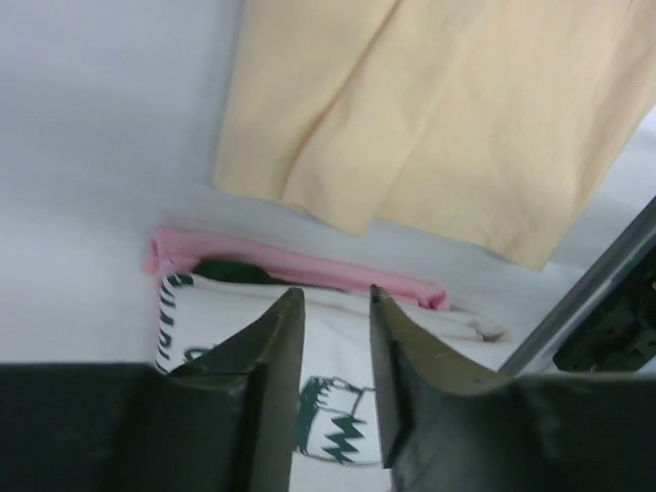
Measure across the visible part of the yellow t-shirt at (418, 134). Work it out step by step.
True size ≈ 22.7 cm
Edges: (220, 134), (630, 134)
Size in pixels = 630 - 220 = 410 px
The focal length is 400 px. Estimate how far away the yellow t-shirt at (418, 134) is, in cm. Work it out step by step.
Depth = focal length · true size / size in pixels = 400 · 22.7 / 410 = 22.1 cm
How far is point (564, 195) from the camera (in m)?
0.241
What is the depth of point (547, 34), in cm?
19.2
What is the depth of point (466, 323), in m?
0.266
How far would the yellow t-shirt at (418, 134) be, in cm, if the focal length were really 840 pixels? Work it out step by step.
Depth = focal length · true size / size in pixels = 840 · 22.7 / 410 = 46.5 cm
